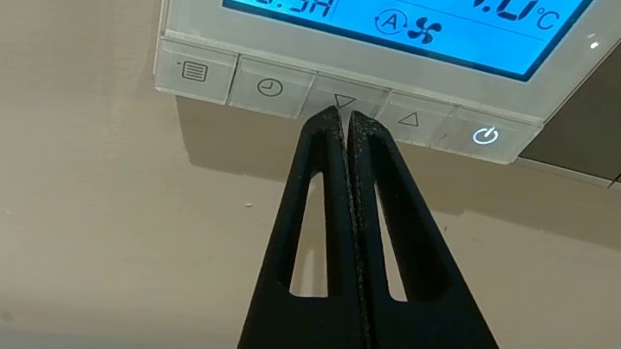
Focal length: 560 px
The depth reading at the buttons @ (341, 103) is 12.3 centimetres.
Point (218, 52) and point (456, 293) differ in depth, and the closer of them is point (456, 293).
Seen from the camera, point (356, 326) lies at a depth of 8.0 centimetres.
